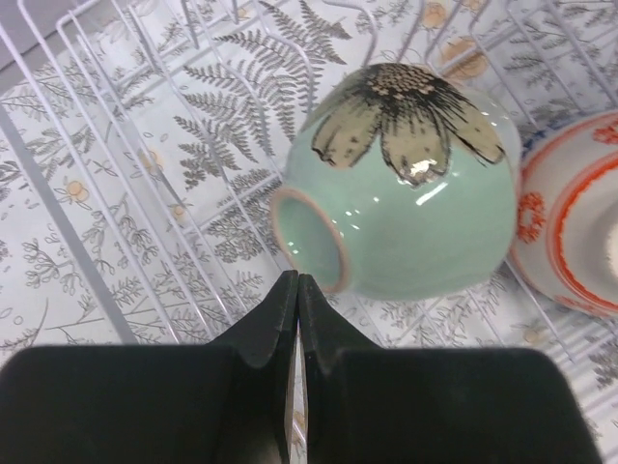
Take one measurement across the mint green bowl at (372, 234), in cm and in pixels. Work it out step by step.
True size ≈ 9.8 cm
Opposite edges: (272, 199), (514, 193)
Size in the image = √((514 - 272)² + (199 - 193)²) = 242 px
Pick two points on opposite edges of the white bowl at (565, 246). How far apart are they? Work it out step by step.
True size ≈ 9.6 cm
Opposite edges: (563, 124), (563, 304)
Size in the image = 304 - 124 = 180 px
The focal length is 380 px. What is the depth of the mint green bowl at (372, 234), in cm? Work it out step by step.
Distance = focal length · true size / size in the image = 380 · 9.8 / 242 = 15.4 cm
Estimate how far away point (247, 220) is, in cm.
26.1
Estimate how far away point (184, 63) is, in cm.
27.2
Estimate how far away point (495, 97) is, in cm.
25.5
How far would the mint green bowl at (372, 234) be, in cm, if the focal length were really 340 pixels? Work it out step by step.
Distance = focal length · true size / size in the image = 340 · 9.8 / 242 = 13.8 cm
